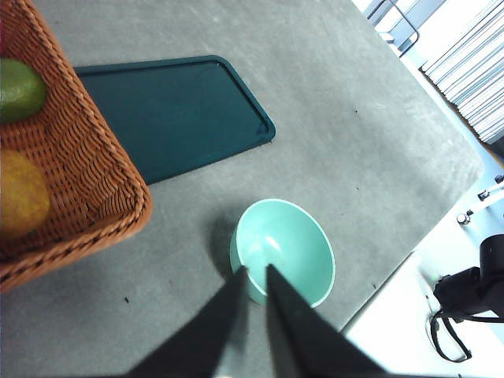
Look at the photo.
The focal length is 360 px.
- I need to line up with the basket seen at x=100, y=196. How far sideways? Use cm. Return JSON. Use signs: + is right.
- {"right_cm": -14.3}
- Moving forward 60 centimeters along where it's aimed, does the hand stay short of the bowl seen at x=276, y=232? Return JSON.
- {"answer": false}
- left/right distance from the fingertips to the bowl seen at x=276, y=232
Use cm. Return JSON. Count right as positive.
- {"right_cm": 2.0}
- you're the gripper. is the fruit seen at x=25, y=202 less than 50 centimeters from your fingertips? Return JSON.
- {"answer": true}
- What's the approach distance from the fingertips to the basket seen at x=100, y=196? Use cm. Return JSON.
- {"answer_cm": 19.7}
